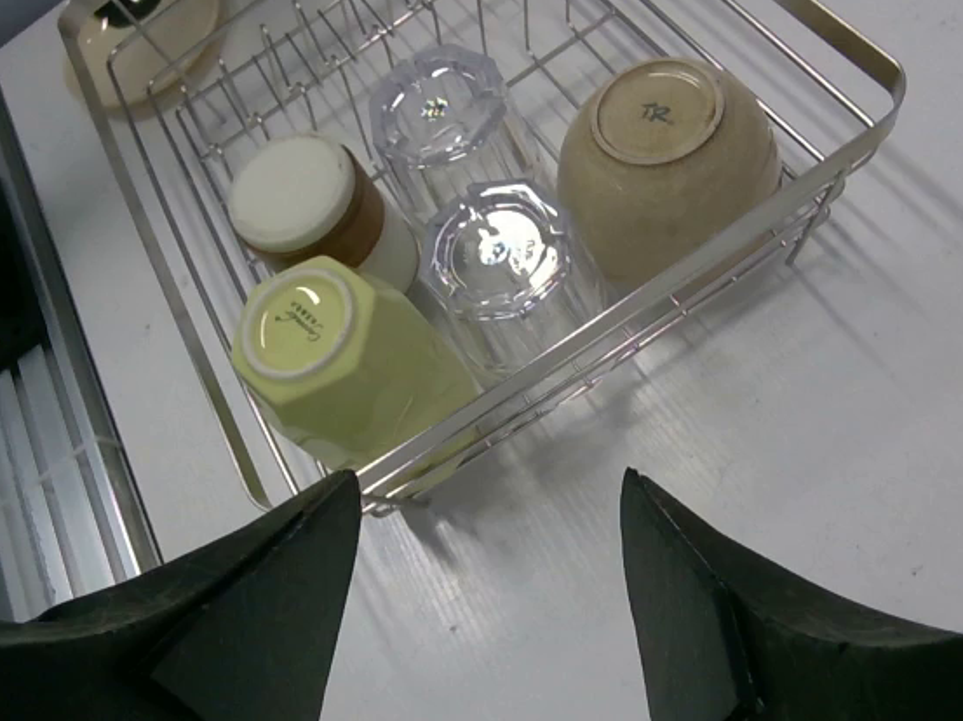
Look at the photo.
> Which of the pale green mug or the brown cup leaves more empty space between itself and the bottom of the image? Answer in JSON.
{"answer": "the brown cup"}
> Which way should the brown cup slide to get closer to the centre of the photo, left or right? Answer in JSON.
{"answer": "right"}
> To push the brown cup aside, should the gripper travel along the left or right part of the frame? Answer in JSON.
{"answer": "left"}
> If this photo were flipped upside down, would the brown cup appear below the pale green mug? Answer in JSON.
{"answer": "yes"}
